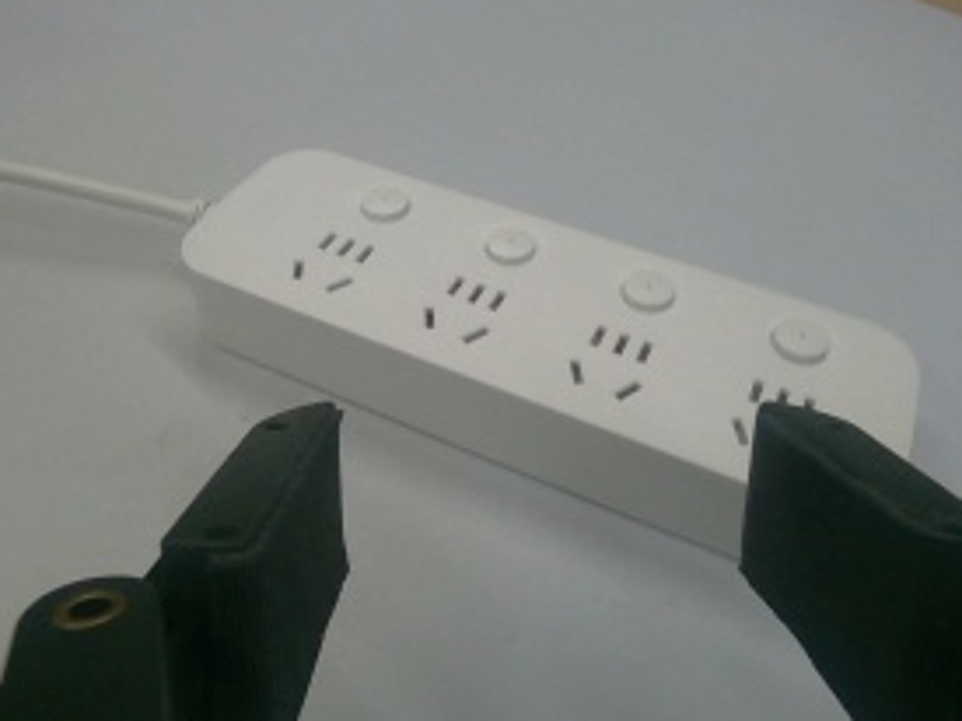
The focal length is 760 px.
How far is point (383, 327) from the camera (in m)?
0.199
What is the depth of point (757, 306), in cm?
20.6
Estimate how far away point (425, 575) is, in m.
0.189
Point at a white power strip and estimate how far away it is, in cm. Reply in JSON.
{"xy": [550, 348], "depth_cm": 19.5}
